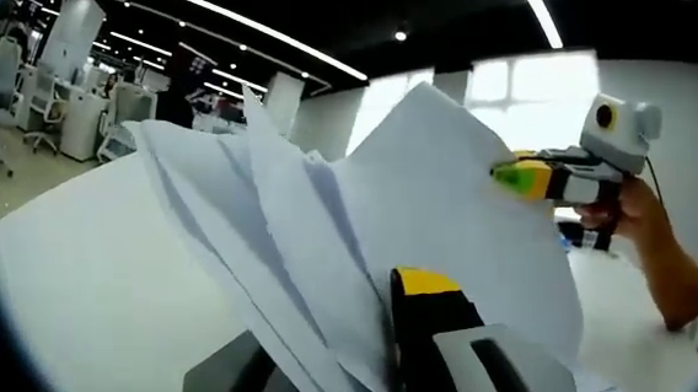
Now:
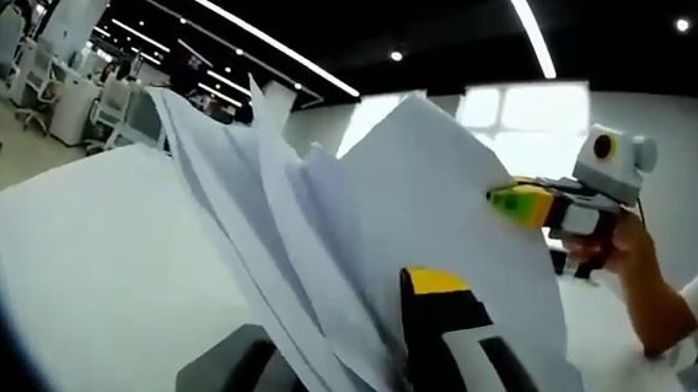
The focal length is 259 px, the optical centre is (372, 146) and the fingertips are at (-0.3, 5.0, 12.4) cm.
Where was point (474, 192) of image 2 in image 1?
[478, 170]
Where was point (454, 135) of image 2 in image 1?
[457, 120]
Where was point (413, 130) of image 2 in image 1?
[418, 120]
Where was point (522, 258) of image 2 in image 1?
[527, 234]
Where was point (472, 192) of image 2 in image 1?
[476, 171]
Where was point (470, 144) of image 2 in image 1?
[472, 127]
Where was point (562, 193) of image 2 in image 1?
[563, 165]
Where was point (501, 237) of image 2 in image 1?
[505, 214]
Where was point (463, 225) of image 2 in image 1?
[467, 205]
